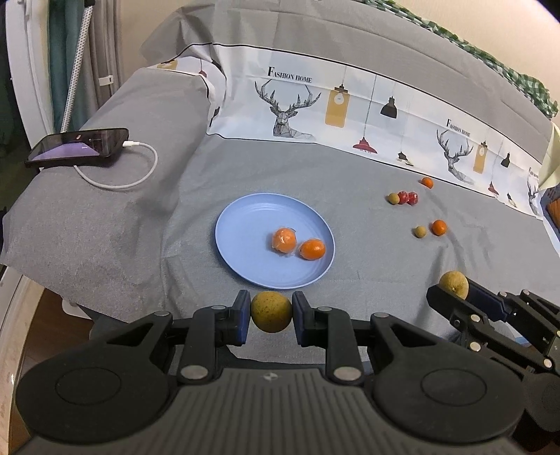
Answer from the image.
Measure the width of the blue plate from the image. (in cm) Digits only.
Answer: 19.9
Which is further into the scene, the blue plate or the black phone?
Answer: blue plate
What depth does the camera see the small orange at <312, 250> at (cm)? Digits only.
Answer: 41.4
